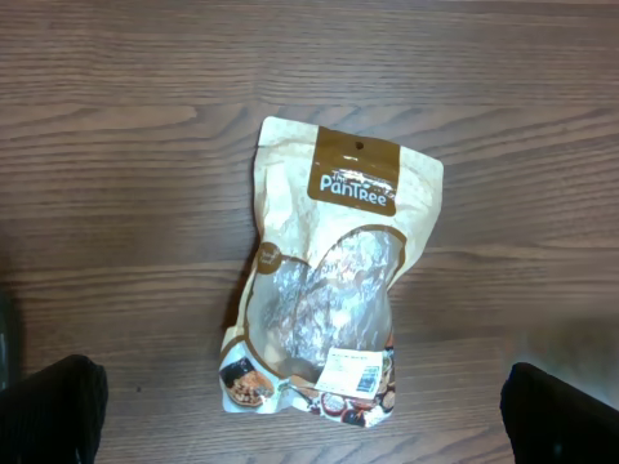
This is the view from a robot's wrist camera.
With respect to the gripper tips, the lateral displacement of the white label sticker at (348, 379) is 0.035 m to the right.
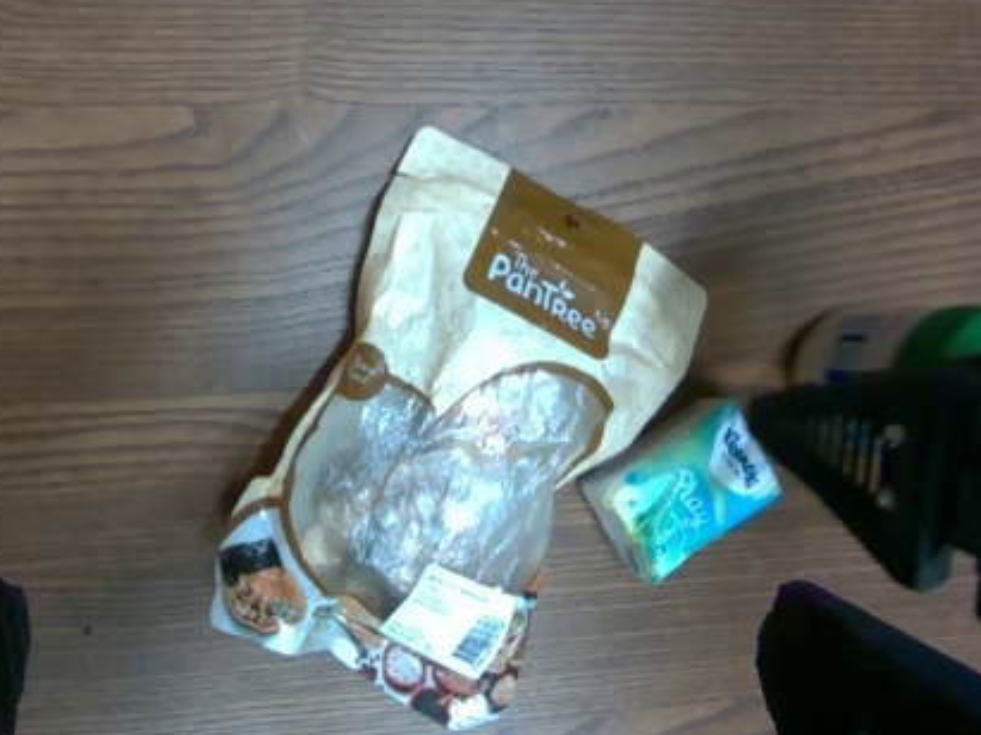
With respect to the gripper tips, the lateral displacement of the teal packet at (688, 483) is 0.128 m to the right.
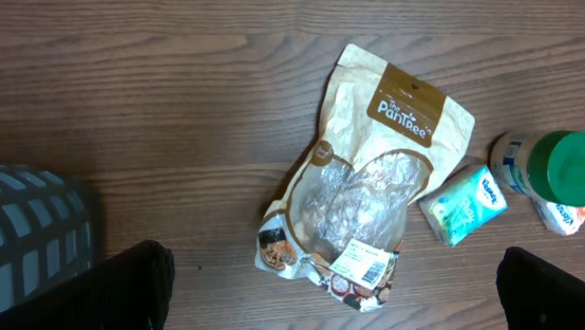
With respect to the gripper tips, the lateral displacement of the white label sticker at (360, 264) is 0.025 m to the right.
